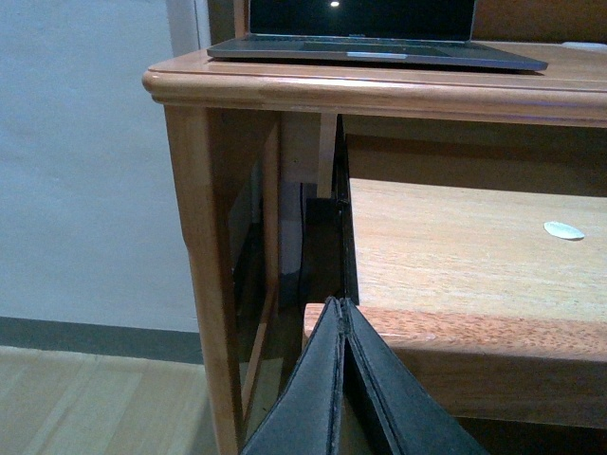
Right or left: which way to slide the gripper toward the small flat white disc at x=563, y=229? right
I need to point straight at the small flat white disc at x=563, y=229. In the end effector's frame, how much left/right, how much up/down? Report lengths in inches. 6.9 to the right, 2.4 down
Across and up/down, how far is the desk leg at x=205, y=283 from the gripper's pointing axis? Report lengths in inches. 4.5 to the left, 7.3 down
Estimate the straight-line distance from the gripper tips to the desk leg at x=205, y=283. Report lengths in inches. 13.2
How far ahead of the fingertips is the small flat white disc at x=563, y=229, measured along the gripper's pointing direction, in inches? 6.0
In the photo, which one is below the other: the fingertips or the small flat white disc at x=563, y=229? the fingertips
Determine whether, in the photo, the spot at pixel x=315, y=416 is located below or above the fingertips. below
